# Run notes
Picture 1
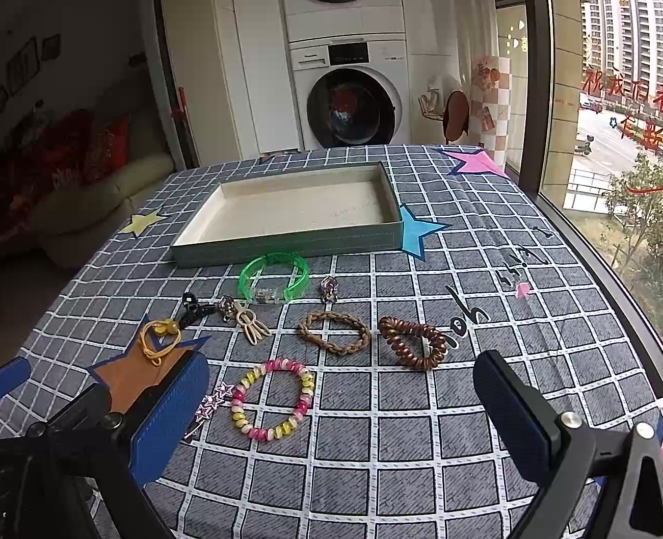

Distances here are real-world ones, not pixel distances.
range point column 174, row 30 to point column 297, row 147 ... 942 millimetres
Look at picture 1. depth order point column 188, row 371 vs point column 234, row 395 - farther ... Point column 234, row 395
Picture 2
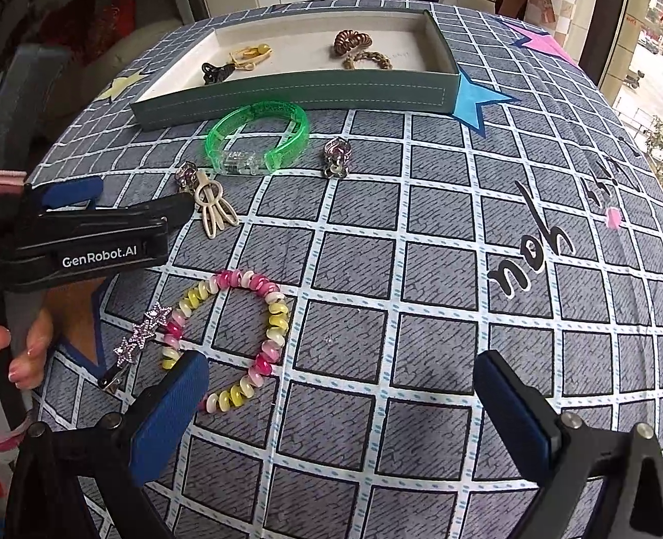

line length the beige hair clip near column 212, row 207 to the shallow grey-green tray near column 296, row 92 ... 110 millimetres
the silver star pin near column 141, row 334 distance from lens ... 140 millimetres
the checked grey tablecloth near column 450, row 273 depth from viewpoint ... 146 millimetres
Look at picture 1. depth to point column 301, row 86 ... 1409 millimetres
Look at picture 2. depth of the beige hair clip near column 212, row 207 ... 181 millimetres
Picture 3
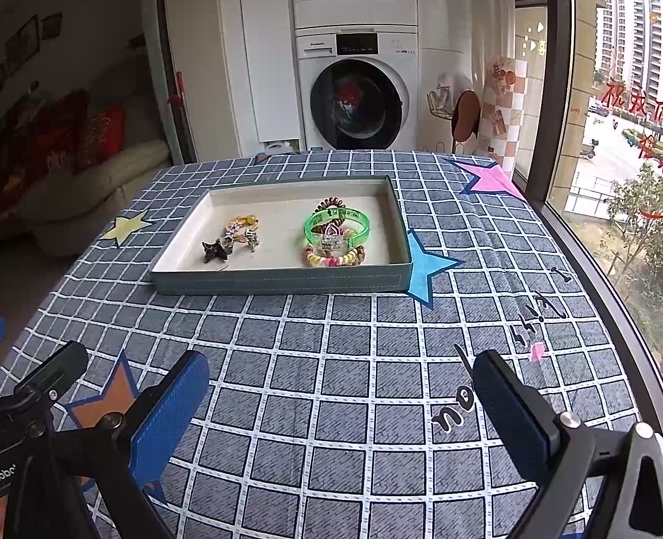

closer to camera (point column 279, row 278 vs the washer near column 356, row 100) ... Point column 279, row 278
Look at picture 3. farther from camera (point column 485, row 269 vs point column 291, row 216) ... Point column 291, row 216
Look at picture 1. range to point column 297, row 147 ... 1649 millimetres
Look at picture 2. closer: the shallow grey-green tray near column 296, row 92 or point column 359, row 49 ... The shallow grey-green tray near column 296, row 92
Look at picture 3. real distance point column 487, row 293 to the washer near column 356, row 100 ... 1296 millimetres
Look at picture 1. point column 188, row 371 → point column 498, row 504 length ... 198 millimetres
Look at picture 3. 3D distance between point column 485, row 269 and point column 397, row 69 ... 1337 millimetres
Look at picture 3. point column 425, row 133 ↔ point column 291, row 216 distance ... 1301 millimetres
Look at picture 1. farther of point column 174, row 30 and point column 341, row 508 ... Point column 174, row 30
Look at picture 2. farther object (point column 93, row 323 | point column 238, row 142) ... Point column 238, row 142
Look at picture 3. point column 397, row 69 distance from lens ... 1254 millimetres
